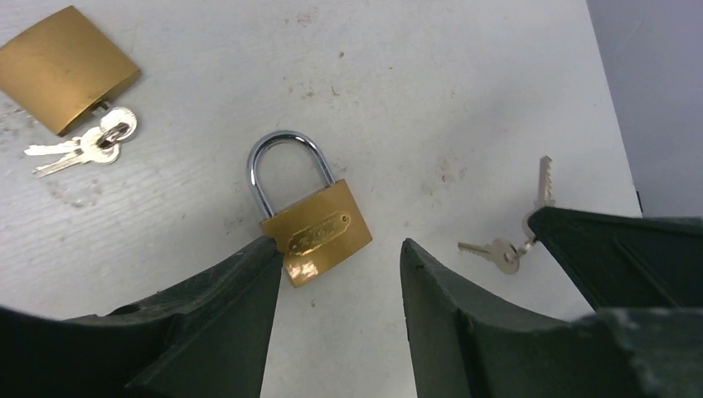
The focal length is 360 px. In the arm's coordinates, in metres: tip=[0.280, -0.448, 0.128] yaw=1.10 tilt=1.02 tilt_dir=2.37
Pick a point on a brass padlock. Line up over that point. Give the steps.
Brass padlock: pixel (318, 230)
Where the gripper would land: (274, 236)
Gap right in the picture ≈ 0.027 m
Gap up in the picture ≈ 0.005 m
Picture right, in the arm's axes = (cos(yaw), sin(yaw)) = (cos(1.10), sin(1.10)) = (0.454, 0.891)
Picture up, in the arm's axes = (-sin(yaw), cos(yaw)) = (-0.891, 0.454)
Move = gap right × picture right + gap up × picture up = 0.027 × (0.454, 0.891) + 0.005 × (-0.891, 0.454) = (0.008, 0.026) m
Target = tip + move = (0.280, -0.448) + (0.008, 0.026) = (0.288, -0.422) m
Length of the move = √(0.008² + 0.026²) = 0.027 m
Lined up before the move (within 0.02 m)? 0.027 ≥ 0.02, so no
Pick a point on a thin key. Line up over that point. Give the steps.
Thin key: pixel (69, 145)
Where the gripper would land: (274, 236)
Gap right in the picture ≈ -0.118 m
Gap up in the picture ≈ 0.052 m
Picture right, in the arm's axes = (cos(yaw), sin(yaw)) = (cos(1.10), sin(1.10)) = (0.454, 0.891)
Picture up, in the arm's axes = (-sin(yaw), cos(yaw)) = (-0.891, 0.454)
Move = gap right × picture right + gap up × picture up = -0.118 × (0.454, 0.891) + 0.052 × (-0.891, 0.454) = (-0.100, -0.082) m
Target = tip + move = (0.280, -0.448) + (-0.100, -0.082) = (0.180, -0.530) m
Length of the move = √((-0.100)² + (-0.082)²) = 0.129 m
Lined up before the move (within 0.02 m)? 0.129 ≥ 0.02, so no
